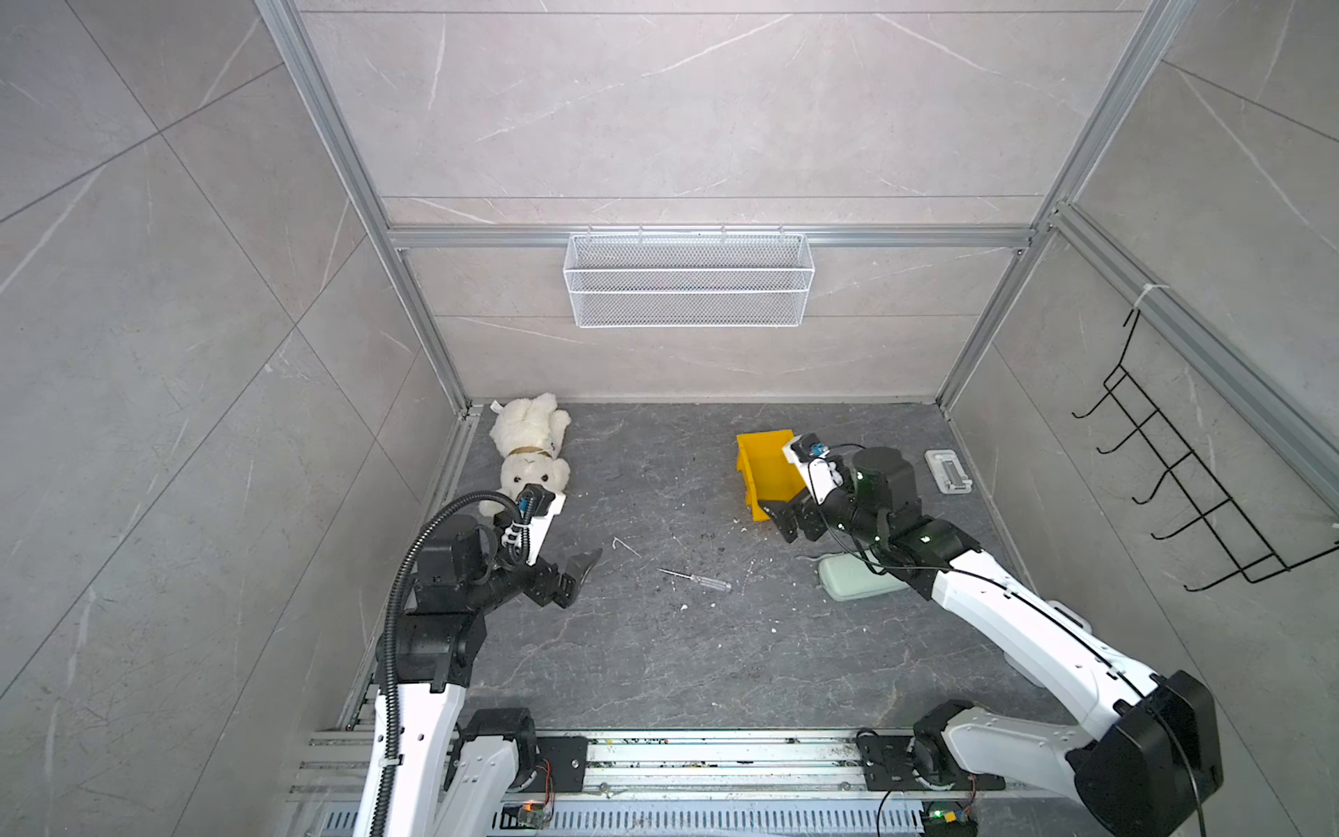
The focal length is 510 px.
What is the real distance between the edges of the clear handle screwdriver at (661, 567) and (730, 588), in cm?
13.4
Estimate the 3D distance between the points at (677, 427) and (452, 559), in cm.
72.7
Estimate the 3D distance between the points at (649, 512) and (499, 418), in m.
0.381
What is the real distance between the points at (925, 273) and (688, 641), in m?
0.843
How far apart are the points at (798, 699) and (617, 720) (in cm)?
28.9
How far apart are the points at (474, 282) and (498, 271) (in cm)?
5.7
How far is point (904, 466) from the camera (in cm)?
58.7
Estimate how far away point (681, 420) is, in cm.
119.8
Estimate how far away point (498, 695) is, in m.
0.817
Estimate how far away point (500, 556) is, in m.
0.601
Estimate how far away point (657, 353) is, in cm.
116.8
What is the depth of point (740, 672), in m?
0.839
